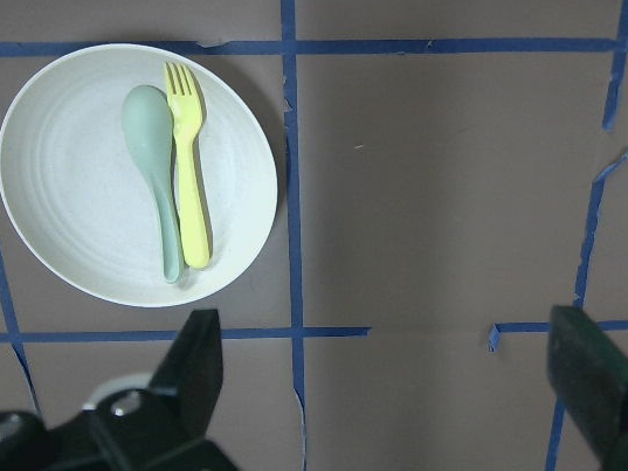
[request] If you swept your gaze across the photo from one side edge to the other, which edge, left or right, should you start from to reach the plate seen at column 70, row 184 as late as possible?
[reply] Right
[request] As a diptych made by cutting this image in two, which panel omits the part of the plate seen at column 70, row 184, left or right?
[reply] Right
